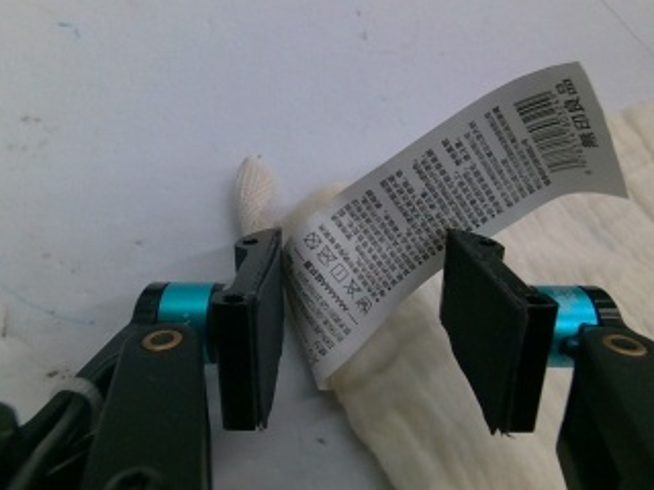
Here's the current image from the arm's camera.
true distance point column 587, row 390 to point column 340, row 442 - 55 mm.
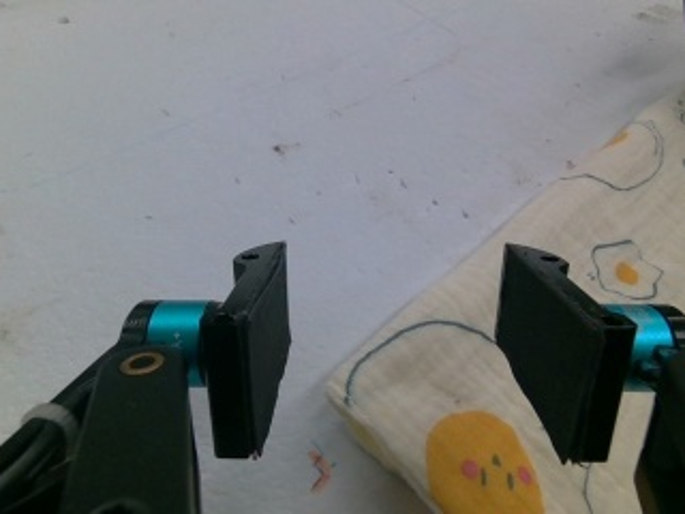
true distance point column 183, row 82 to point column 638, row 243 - 230 mm.
